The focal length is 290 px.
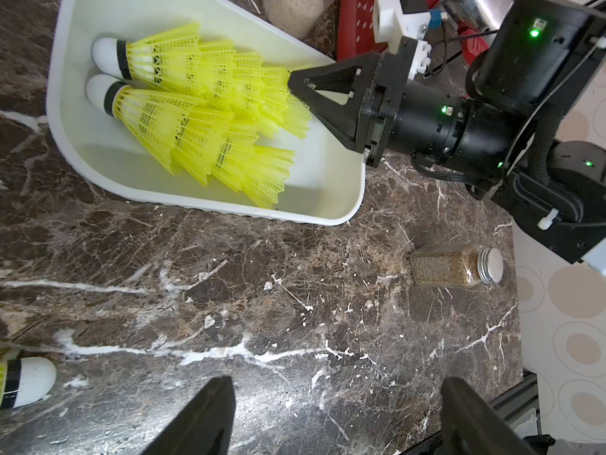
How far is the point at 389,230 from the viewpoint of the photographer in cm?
40.7

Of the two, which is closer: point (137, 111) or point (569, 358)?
point (137, 111)

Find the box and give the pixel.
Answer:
(206, 200)

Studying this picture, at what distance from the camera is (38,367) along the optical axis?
0.203 m

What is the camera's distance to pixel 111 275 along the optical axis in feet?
0.797

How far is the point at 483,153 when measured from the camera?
0.208 m

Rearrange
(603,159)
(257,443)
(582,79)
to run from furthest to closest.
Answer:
(257,443) > (603,159) > (582,79)

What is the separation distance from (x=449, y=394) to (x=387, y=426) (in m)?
0.356

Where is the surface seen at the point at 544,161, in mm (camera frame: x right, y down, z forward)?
(167, -43, 179)

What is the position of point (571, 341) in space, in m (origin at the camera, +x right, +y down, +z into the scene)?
(0.590, 0.233, 0.557)

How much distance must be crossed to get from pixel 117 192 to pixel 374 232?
0.968 ft

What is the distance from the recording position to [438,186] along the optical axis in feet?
1.586

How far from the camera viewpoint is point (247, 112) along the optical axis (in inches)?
10.49

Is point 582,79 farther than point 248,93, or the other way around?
point 248,93

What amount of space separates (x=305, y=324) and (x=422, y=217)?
0.850ft

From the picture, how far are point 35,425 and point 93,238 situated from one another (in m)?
0.122

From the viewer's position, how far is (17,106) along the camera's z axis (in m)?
0.227

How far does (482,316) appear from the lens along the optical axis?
51.6cm

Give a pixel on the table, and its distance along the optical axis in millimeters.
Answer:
(328, 305), 341 millimeters
